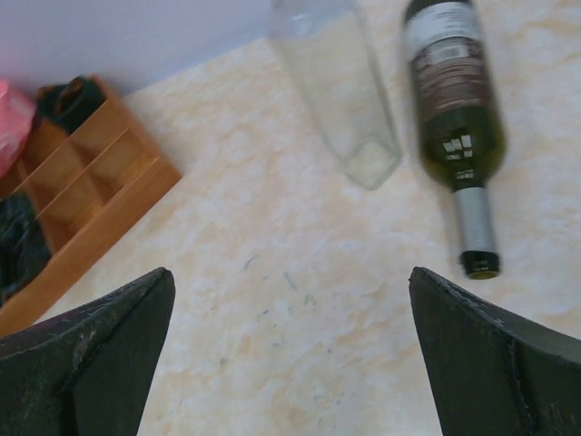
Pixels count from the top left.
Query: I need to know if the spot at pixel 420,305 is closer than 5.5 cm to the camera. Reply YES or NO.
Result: NO
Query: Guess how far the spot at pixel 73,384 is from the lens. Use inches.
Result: Around 3.2 in.
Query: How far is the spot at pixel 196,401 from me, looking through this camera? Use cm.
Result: Maybe 38.4 cm.
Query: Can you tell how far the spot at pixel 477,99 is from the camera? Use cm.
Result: 31.7 cm.
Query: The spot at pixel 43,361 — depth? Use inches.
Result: It's about 2.9 in away.
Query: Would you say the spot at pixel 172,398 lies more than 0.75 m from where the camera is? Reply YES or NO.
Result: NO
